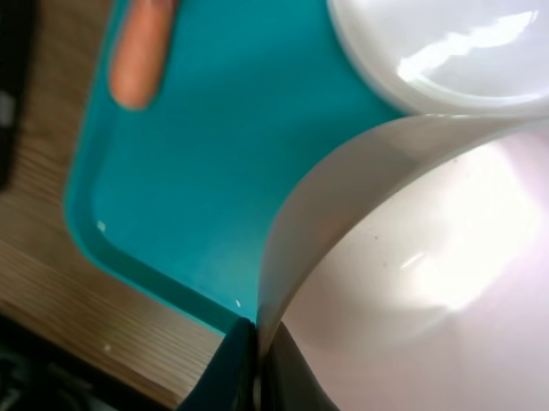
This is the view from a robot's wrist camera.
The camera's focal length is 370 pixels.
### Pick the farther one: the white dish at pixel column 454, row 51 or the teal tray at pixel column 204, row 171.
the teal tray

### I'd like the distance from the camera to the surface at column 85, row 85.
about 25.8 cm

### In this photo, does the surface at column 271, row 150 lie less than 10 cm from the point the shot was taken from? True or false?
false

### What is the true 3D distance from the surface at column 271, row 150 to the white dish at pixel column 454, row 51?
about 11.6 cm

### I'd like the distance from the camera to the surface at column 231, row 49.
about 23.0 cm

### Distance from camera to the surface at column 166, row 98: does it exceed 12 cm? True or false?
true

